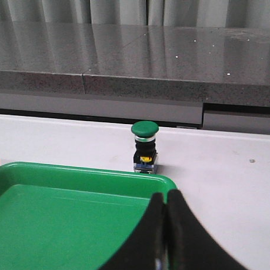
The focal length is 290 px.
[INFO] gripper approach offset of the green tray at (66, 223): 18.5 cm.
[INFO] the green button at (144, 146) horizontal side vs hand: Left.
[INFO] forward distance from the fingertips along the tool axis to the green button at (144, 146): 26.8 cm.
